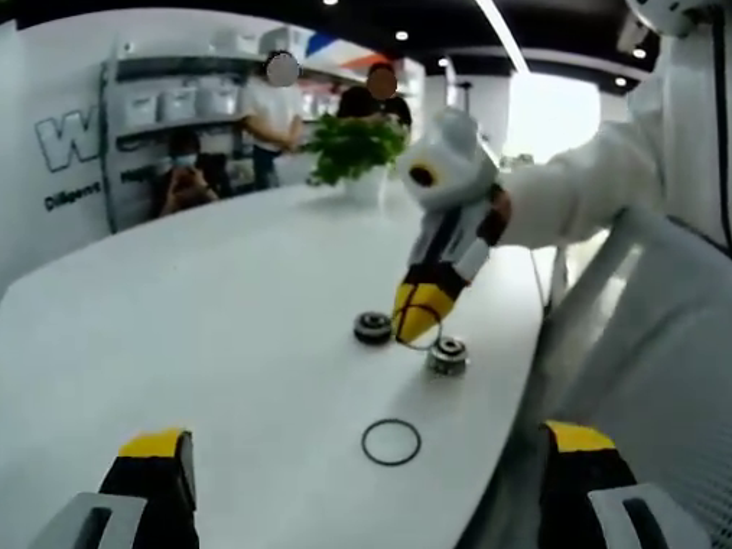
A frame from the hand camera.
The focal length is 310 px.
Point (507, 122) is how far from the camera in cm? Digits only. 423.9
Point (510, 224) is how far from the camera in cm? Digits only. 27.7
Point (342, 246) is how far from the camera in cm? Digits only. 59.8
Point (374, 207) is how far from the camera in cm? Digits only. 93.8
